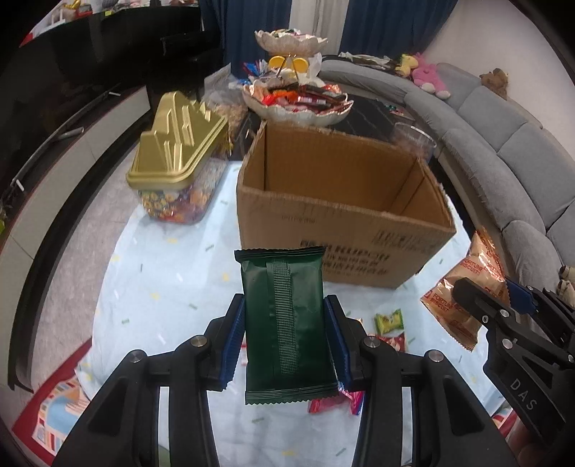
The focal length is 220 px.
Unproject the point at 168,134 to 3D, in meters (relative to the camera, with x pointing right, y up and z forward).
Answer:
(-0.167, 0.157, 0.257)

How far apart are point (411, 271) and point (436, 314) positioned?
0.141 metres

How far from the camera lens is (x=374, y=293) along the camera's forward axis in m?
0.303

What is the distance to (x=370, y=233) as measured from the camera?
8.06 inches

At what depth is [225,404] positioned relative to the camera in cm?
20.6

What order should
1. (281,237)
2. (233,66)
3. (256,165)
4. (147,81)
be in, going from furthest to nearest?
(233,66), (147,81), (256,165), (281,237)

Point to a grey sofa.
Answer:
(503, 144)

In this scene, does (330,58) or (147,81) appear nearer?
(147,81)

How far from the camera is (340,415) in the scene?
0.205m

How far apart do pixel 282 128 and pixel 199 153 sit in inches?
5.12

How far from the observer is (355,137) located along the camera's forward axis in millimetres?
267

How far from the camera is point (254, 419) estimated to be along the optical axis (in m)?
0.199

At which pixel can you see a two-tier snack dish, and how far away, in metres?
(295, 97), 0.432 metres

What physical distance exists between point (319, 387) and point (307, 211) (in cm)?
14.1

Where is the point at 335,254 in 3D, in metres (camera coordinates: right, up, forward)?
(0.057, -0.012, 0.244)

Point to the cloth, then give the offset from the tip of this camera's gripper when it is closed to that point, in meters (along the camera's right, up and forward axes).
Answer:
(162, 287), offset (-0.178, -0.028, 0.151)

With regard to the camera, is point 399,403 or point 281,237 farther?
point 281,237

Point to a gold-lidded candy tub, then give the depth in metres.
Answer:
(180, 162), 0.268 metres

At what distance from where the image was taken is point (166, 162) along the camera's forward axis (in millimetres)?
261

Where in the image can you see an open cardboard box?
(338, 201)

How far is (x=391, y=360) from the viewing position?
2.54 inches

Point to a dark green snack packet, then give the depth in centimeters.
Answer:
(284,323), 11.1 centimeters

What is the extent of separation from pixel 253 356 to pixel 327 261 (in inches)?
6.76
